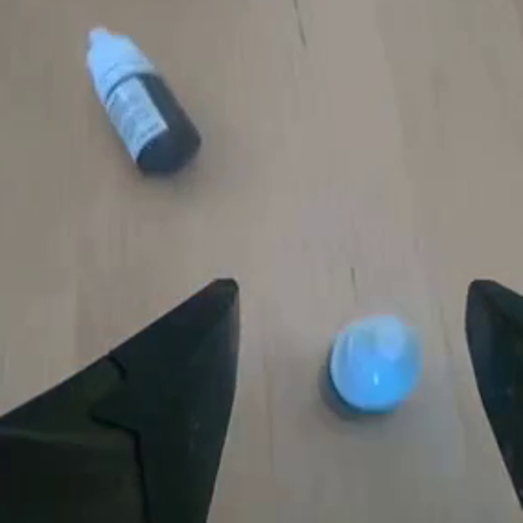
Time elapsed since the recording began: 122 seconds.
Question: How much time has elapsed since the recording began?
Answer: 122 seconds have elapsed since the recording began.

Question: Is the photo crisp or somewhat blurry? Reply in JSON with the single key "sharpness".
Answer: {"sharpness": "somewhat blurry"}

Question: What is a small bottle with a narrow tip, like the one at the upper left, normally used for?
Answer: It is normally used to hold a liquid and dispense it in small amounts.

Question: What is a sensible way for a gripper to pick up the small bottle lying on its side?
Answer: Grip it gently across its body so that it doesn't roll away or get squeezed too hard.

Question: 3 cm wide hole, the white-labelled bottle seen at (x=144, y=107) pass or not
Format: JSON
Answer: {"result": true}

